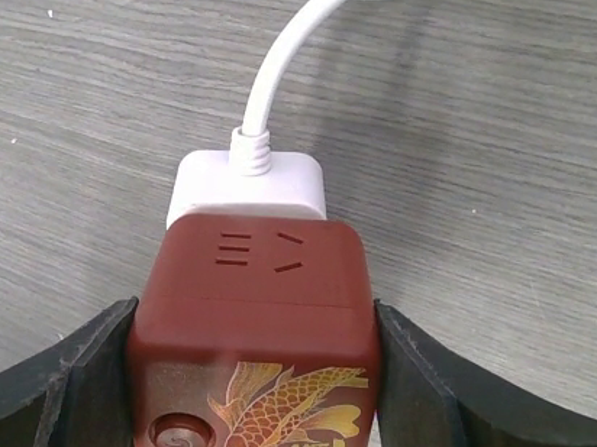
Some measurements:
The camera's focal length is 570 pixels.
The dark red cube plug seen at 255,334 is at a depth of 0.120 m.
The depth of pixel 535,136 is 0.206 m.
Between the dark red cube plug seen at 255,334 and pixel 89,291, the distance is 0.217 m.
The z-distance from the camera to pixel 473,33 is 0.206 m.
